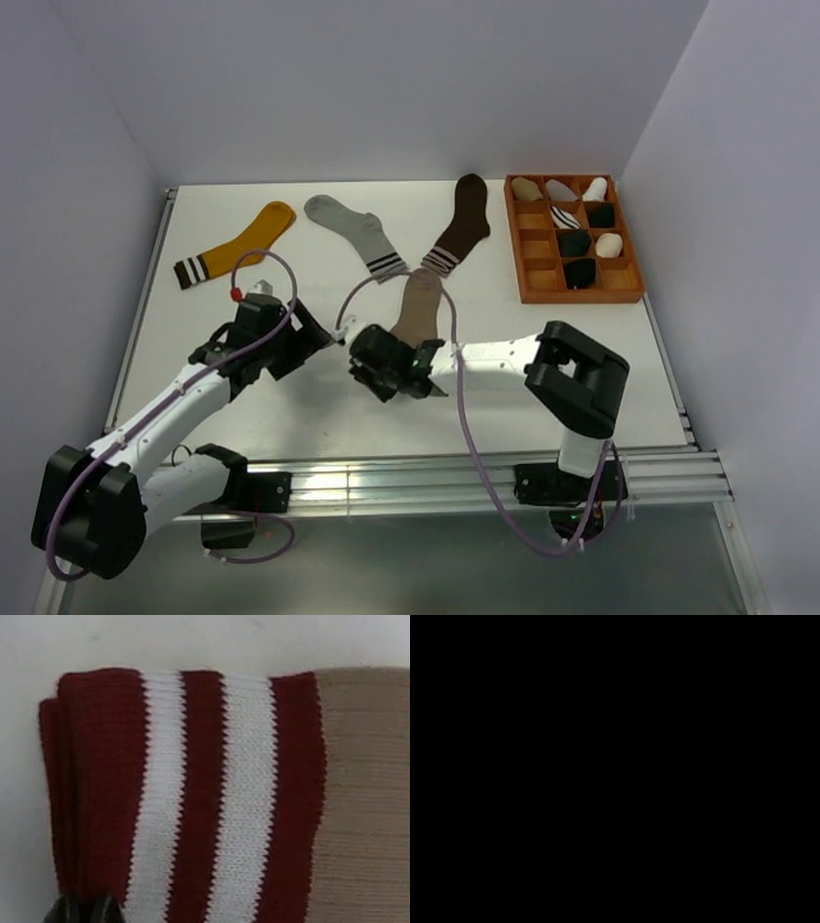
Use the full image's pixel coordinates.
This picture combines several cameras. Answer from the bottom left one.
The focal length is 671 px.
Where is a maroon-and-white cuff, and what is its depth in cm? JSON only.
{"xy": [184, 820], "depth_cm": 15.0}
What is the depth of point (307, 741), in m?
0.152
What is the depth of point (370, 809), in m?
0.160
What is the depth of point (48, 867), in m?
0.154
